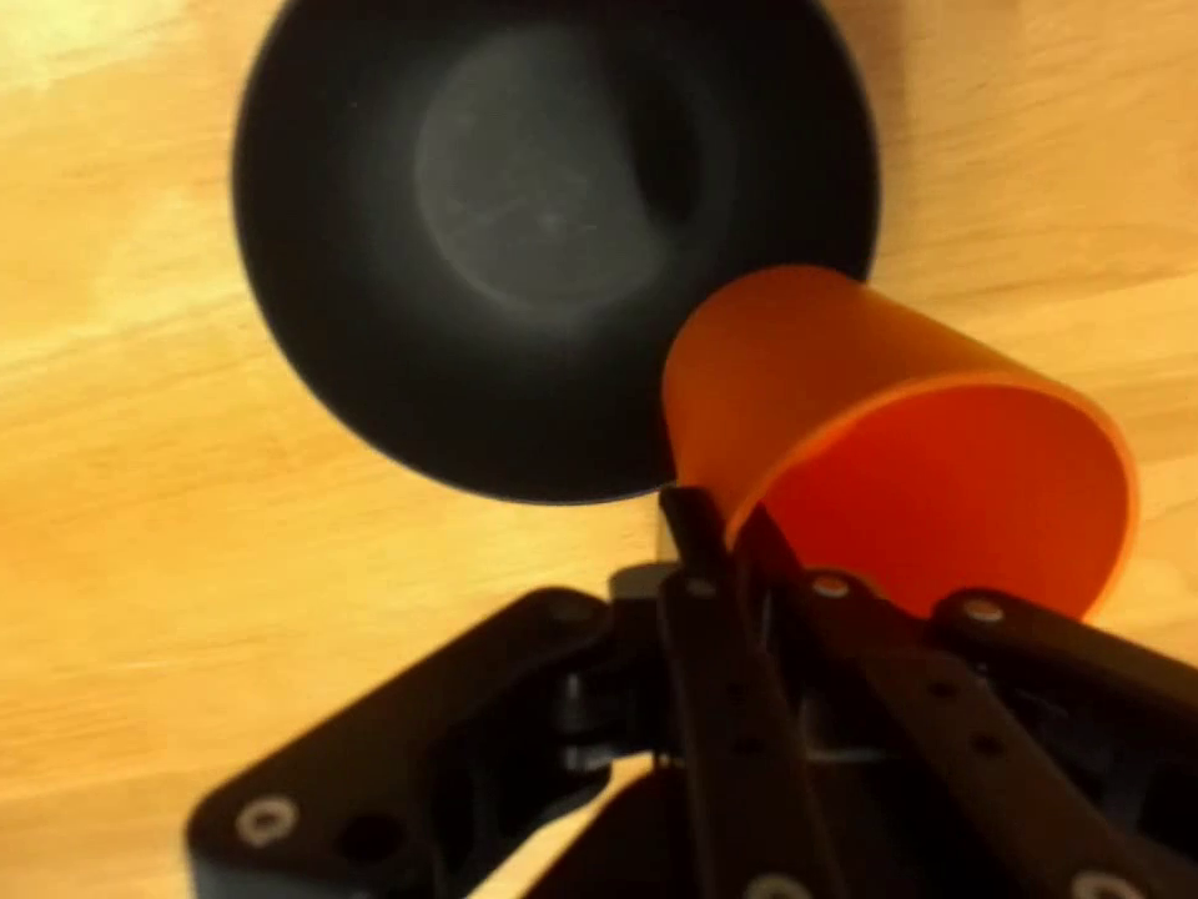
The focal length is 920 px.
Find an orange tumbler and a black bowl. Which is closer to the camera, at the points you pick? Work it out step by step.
Orange tumbler: pixel (937, 472), depth ≈ 21.4 cm
Black bowl: pixel (532, 164), depth ≈ 29.5 cm
Comparison: 21.4 < 29.5
Closer to the camera: orange tumbler
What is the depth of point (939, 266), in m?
0.312
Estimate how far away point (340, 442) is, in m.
0.360
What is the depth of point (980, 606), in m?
0.121
